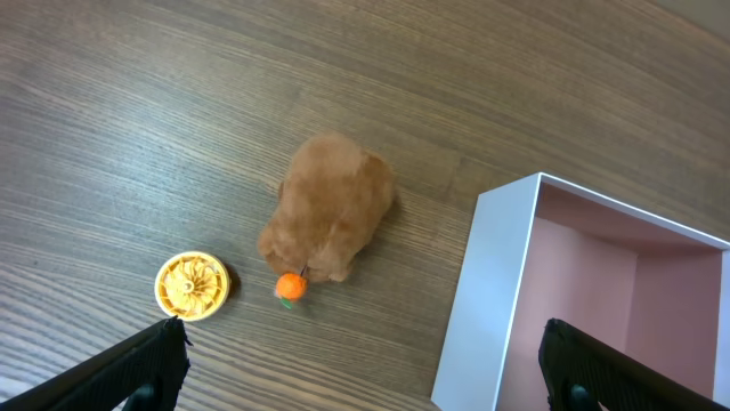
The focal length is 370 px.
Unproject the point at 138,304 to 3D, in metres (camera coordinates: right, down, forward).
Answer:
(-0.176, 0.075, 0.283)

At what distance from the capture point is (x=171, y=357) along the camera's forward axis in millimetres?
88

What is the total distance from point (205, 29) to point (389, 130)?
0.188 metres

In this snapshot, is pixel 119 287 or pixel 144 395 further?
pixel 119 287

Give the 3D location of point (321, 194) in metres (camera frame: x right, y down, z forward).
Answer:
(-0.029, -0.008, 0.240)

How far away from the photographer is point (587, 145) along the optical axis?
391 mm

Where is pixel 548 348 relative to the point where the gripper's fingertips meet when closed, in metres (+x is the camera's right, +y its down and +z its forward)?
(0.047, 0.002, -0.003)

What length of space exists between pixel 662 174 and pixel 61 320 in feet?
1.909

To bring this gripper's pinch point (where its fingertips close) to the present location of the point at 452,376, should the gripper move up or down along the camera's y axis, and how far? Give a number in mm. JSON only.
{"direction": "down", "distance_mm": 101}

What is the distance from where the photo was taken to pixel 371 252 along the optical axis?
0.326 meters

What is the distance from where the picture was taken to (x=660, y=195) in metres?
0.400

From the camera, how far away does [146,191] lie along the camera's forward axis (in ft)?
0.974

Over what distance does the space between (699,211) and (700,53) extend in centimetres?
19.9

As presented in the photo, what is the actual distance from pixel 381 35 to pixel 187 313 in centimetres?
30.0

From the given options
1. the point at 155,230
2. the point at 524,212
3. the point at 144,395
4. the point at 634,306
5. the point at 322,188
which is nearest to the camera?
the point at 144,395

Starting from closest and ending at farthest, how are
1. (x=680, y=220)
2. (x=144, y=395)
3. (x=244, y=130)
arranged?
(x=144, y=395) < (x=244, y=130) < (x=680, y=220)

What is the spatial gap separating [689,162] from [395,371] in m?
0.404

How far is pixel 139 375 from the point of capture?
7.6cm

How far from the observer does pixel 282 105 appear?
33.1 cm

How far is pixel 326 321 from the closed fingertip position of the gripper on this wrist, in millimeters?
225

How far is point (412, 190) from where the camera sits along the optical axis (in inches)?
13.49

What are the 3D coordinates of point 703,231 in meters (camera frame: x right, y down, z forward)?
(0.371, 0.027, 0.403)

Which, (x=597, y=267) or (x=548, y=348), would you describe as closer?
(x=548, y=348)

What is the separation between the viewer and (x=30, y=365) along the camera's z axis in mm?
264

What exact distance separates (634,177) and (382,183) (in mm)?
312

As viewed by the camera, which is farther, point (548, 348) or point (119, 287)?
point (119, 287)

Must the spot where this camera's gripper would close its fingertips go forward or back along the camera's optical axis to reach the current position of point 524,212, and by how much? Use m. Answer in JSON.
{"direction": "forward", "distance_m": 0.169}
